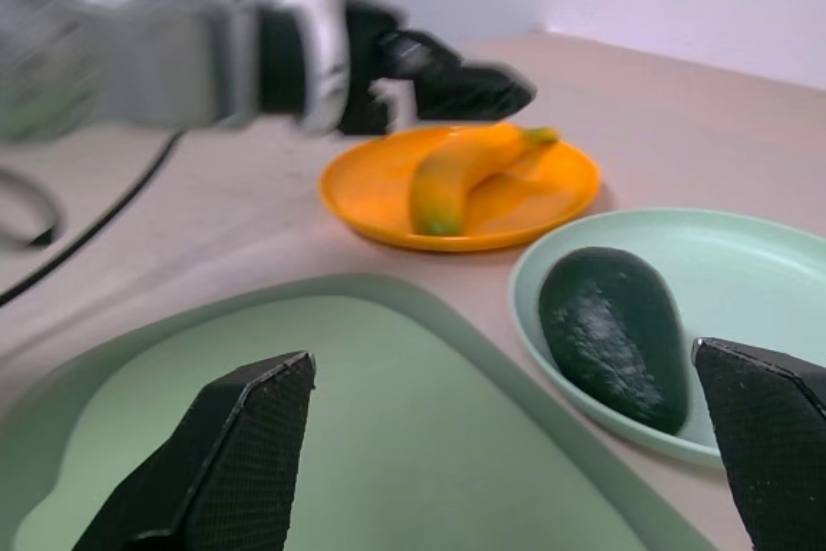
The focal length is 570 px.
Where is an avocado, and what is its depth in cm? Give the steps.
Position in the image: (607, 307)
Endpoints: (552, 352), (681, 333)
Apparent size = √((681 − 552)² + (352 − 333)²) = 130 px
Real size ≈ 5.5 cm
Depth = focal length × real size ÷ apparent size = 570 × 5.5 ÷ 130 = 24.1 cm
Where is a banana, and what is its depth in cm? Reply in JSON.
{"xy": [473, 157], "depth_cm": 39.3}
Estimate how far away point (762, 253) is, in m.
0.333
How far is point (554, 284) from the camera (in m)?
0.259
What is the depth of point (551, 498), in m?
0.213
